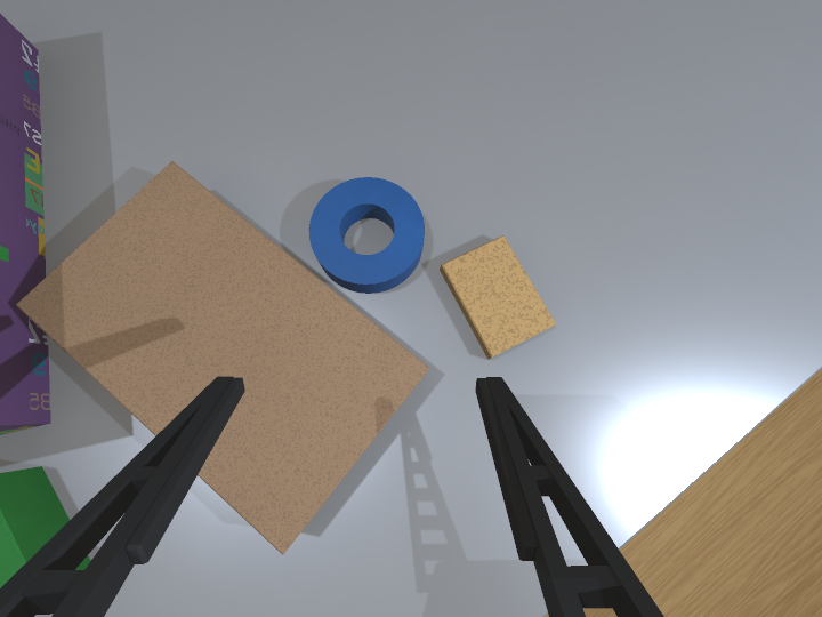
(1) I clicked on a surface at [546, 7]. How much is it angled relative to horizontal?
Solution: 0°
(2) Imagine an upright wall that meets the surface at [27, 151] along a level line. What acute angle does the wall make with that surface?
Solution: 0°
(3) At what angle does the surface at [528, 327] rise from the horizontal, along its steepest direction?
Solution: 0°
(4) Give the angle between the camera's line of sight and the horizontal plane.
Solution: 76°
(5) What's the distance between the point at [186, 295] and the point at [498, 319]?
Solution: 16.7 centimeters
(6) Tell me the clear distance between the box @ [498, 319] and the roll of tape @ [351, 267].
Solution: 1.4 centimeters
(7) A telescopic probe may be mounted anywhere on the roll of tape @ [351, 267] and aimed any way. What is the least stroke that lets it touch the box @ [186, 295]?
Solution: 0.8 centimeters
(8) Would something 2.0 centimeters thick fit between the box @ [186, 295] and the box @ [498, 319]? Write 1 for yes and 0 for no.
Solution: 1
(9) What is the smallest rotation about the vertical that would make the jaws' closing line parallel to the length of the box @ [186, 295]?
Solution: 39°
